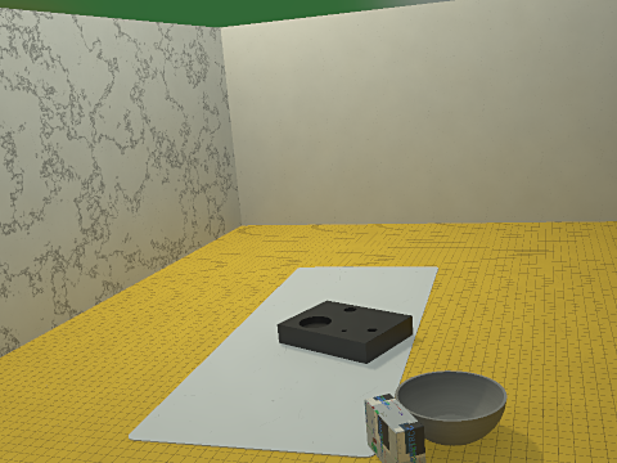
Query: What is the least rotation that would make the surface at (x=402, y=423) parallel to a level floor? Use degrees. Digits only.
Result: 1
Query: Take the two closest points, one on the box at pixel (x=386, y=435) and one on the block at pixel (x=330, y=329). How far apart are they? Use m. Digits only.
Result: 0.19
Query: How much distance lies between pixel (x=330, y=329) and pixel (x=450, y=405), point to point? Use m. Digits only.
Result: 0.25
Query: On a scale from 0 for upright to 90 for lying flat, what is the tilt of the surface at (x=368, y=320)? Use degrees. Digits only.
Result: 90
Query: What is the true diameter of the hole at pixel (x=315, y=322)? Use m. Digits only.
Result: 0.05
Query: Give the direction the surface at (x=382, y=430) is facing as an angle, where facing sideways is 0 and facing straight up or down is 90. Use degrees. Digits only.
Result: 1
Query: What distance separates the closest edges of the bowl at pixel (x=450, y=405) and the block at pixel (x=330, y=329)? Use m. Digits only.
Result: 0.15
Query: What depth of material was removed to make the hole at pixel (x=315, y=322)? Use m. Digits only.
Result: 0.01
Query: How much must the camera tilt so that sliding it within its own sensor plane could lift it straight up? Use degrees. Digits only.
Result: 13
